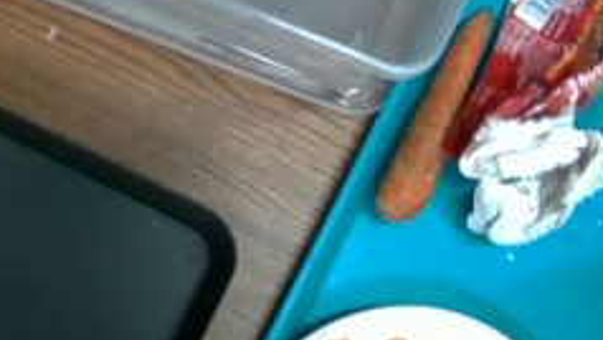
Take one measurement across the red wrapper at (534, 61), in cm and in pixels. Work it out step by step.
Actual size ≈ 5.9 cm
Edges: (495, 43), (598, 91)
Apparent size = sqrt((598 - 495)^2 + (91 - 43)^2) = 114 px
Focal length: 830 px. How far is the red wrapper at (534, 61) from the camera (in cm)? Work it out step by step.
Depth = focal length * actual size / apparent size = 830 * 5.9 / 114 = 43.0 cm
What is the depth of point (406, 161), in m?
0.42
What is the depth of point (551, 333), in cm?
44.9
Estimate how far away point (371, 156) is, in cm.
43.4
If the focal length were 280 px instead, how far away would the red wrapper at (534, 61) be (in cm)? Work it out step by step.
Depth = focal length * actual size / apparent size = 280 * 5.9 / 114 = 14.5 cm
